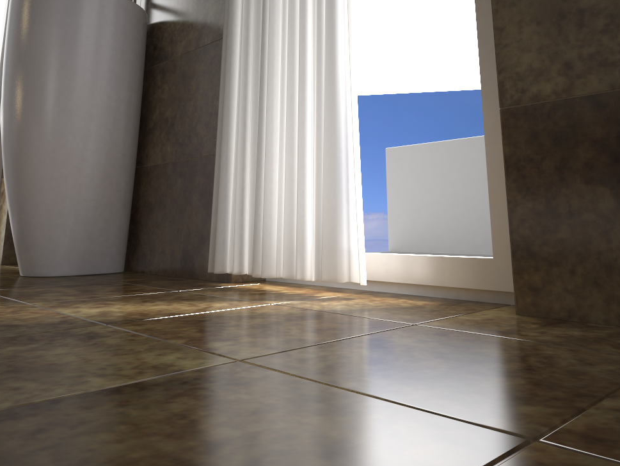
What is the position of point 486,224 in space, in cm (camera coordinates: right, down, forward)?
(119, -6, 381)

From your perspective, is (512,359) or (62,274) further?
(62,274)

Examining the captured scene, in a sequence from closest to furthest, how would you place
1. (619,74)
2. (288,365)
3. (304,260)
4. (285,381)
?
(285,381)
(288,365)
(619,74)
(304,260)

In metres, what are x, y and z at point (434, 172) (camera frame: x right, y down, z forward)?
(0.92, -0.44, 4.08)

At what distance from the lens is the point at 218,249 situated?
4.88ft

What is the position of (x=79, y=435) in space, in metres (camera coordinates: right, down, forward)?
(-0.16, 0.14, 0.44)

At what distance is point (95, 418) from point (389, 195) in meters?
4.02

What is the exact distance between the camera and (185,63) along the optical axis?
5.77 ft

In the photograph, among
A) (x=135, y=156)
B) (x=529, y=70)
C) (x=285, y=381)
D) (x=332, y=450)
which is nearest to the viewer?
(x=332, y=450)

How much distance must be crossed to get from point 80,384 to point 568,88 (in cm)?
82

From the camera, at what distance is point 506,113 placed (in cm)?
98

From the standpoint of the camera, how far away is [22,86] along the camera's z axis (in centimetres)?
165

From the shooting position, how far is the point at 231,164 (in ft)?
4.90

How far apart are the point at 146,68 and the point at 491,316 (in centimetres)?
151

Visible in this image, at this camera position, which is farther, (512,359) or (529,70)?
(529,70)

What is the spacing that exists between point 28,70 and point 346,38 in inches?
40.8

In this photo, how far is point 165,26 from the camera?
6.11 feet

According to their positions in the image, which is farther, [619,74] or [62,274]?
[62,274]

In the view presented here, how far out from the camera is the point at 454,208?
398 cm

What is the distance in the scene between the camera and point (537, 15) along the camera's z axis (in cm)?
93

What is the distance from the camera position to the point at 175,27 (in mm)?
1811

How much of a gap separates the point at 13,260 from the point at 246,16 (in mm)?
1543

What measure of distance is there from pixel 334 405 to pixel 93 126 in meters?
1.46
